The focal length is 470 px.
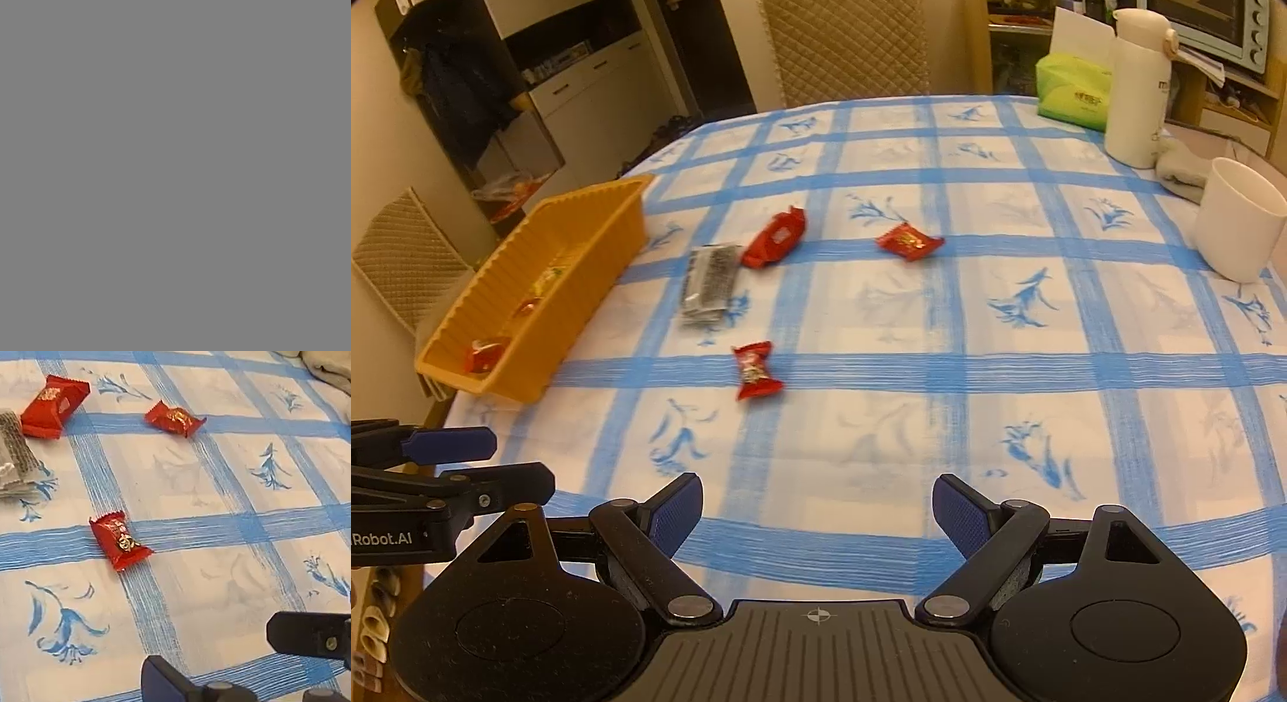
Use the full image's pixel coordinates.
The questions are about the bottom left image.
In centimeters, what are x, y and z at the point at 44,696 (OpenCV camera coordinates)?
(-6.7, 9.2, 23.1)

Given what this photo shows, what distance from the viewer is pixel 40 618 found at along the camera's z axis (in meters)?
0.259

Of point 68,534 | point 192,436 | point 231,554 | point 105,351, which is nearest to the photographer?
point 68,534

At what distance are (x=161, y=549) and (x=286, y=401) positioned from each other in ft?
1.005

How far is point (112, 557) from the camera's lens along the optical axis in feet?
0.970

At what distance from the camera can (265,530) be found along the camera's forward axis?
14.77 inches

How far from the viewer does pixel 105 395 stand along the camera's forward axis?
1.378 ft

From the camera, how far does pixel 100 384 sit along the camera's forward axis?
0.430 m

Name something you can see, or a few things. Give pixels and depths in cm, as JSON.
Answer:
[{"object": "large red packet", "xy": [55, 406], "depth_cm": 34.4}, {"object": "small red candy", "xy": [173, 419], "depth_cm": 40.4}, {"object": "grey-black packet", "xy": [0, 449], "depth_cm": 30.4}]

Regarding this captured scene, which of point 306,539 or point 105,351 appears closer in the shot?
point 306,539

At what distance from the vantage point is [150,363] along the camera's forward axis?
48.7cm

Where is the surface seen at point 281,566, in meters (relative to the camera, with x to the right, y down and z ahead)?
(0.084, 0.029, 0.357)

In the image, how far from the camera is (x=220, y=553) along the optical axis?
34.2 centimetres

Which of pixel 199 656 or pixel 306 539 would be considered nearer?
pixel 199 656

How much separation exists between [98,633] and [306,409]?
39.8 centimetres

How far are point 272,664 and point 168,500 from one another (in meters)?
0.144

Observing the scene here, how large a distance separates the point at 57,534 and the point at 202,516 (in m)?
0.116

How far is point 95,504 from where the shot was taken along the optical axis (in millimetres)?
330
